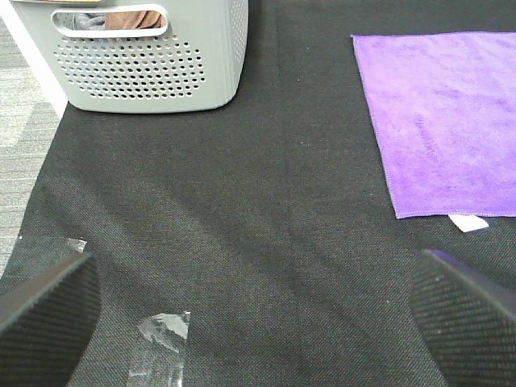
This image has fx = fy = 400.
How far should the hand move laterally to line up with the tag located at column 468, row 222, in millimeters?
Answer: 218 mm right
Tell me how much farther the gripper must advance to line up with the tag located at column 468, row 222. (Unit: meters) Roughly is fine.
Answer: about 0.26 m
